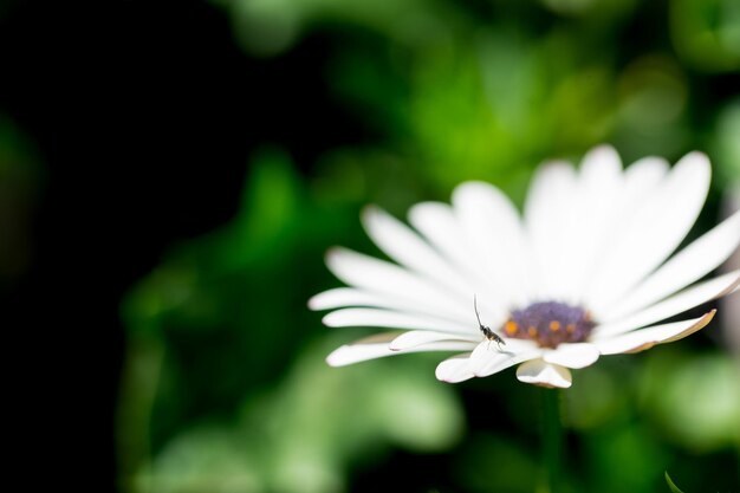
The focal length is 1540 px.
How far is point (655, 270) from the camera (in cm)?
20.5
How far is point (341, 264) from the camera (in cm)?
21.2
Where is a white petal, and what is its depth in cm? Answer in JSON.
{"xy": [651, 232], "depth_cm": 20.6}
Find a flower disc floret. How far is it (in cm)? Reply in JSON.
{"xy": [550, 324], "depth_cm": 20.2}
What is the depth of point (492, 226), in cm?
22.3
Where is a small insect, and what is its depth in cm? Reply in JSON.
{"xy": [486, 329], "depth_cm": 18.9}
